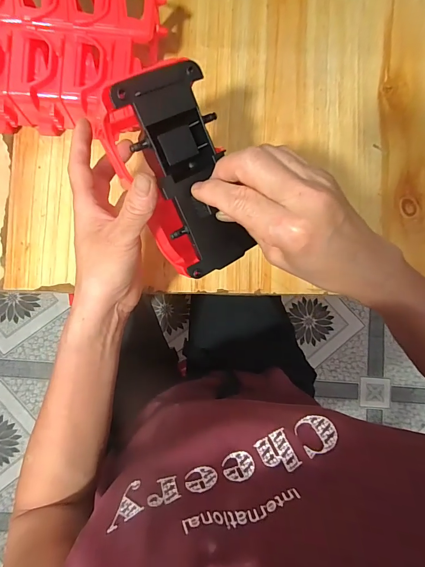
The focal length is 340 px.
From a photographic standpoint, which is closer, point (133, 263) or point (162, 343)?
point (133, 263)

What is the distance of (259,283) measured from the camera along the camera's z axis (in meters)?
0.40

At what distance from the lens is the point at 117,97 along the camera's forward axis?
8.71 inches

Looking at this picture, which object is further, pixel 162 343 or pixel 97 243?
pixel 162 343

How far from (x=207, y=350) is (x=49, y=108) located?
0.37m

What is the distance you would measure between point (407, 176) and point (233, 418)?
1.177 ft

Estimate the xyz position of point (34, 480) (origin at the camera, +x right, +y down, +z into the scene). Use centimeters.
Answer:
(-15.7, 17.3, 29.4)

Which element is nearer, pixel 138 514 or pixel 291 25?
pixel 138 514

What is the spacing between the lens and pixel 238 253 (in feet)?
0.91

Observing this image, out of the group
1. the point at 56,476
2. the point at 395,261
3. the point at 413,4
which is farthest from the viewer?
the point at 413,4

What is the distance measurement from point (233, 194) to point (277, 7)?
0.36 metres

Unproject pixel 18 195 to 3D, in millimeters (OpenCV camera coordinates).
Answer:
(-221, -100, 372)

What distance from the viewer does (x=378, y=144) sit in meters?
0.42

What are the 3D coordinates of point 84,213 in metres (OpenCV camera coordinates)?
(-0.100, -0.054, 0.255)

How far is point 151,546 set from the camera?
0.646 feet

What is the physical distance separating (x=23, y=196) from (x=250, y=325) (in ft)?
1.08

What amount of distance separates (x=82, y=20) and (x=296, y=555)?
0.46m

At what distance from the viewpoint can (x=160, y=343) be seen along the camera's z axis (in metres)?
0.53

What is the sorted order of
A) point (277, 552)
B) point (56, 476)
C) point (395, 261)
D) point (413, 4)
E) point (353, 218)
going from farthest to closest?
point (413, 4) → point (56, 476) → point (395, 261) → point (353, 218) → point (277, 552)

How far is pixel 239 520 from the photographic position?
21.4cm

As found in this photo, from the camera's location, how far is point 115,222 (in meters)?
0.25

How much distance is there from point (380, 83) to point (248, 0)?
196 millimetres

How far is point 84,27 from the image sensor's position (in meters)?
0.32
